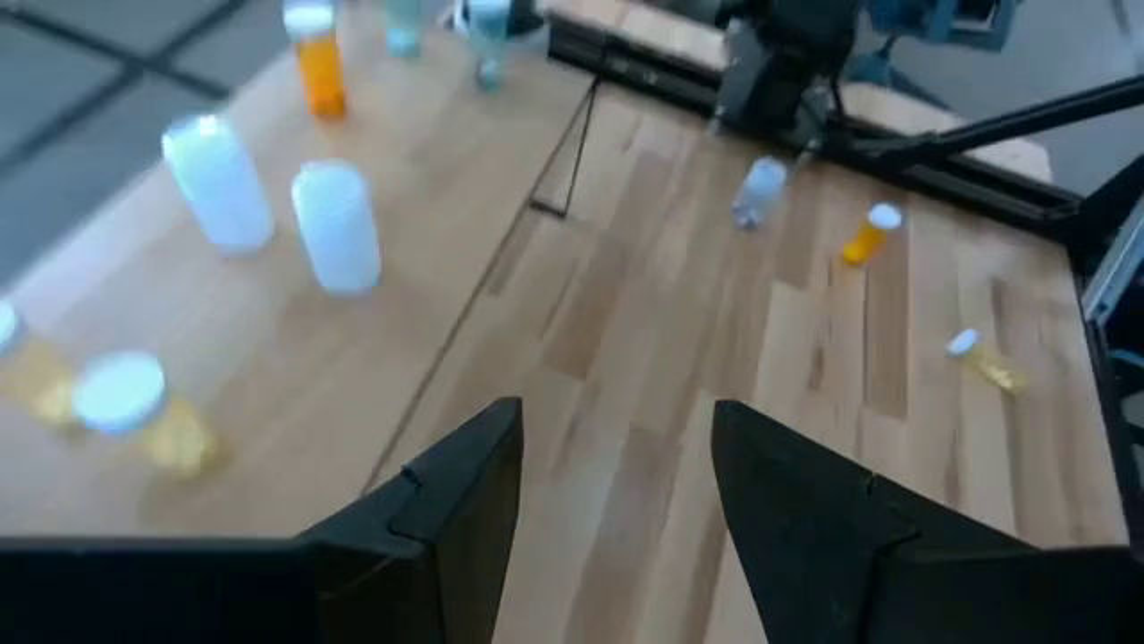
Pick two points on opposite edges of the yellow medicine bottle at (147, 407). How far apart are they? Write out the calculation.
Real span ≈ 6.2 cm
Edge pixels: (82, 370), (219, 448)
Apparent span = sqrt((219 - 82)^2 + (448 - 370)^2) = 158 px
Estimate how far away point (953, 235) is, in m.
0.624
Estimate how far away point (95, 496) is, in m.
0.228
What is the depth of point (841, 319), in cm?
53.4
